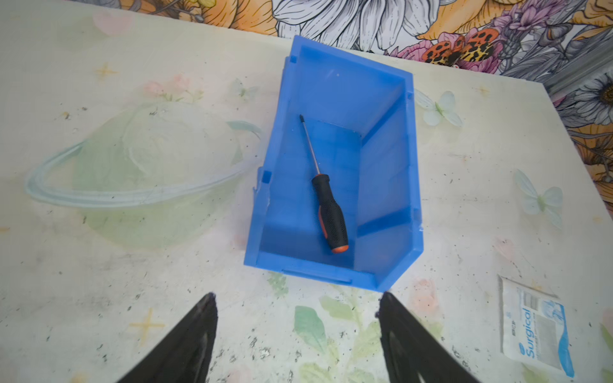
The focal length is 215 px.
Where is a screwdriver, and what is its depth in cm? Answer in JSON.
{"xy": [328, 212], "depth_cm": 27.3}
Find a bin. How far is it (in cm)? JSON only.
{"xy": [388, 166], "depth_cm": 25.7}
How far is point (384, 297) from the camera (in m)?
0.092
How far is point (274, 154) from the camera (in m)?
0.195
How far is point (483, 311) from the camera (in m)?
0.301
